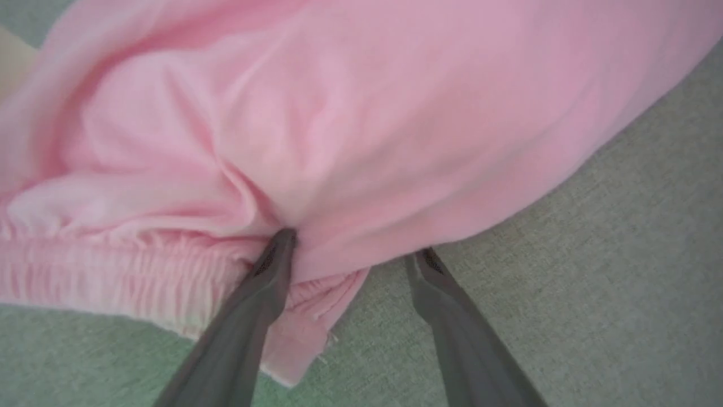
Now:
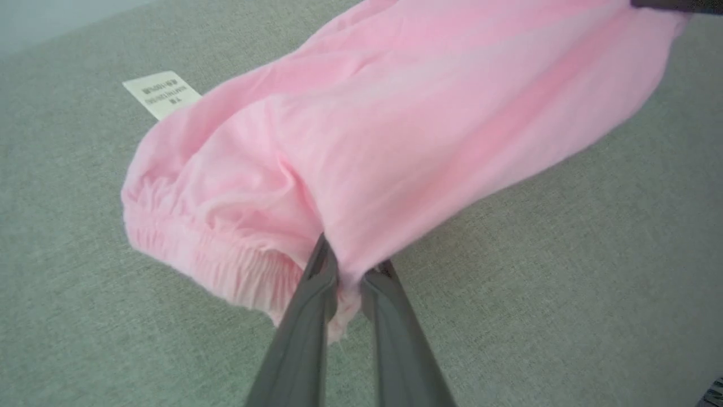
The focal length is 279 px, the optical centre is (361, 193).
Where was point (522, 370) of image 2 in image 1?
out of view
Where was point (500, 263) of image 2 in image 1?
[617, 391]
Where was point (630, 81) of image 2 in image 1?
out of view
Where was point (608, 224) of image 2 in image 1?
out of view
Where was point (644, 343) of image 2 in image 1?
out of view
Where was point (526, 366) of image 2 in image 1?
out of view
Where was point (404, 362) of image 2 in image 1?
on the gripper
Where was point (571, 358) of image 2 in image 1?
out of view
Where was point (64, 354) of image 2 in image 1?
out of view
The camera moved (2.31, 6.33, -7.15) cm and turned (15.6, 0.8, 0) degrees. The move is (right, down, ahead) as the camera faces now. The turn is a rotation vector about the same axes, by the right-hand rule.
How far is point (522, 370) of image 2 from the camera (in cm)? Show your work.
Match in image 1: out of view, so can't triangulate
Estimated depth ≈ 13.5 cm
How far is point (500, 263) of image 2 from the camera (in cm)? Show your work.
Match in image 1: (617, 391)
Lens distortion: too large to triangulate
Estimated depth ≈ 14.9 cm
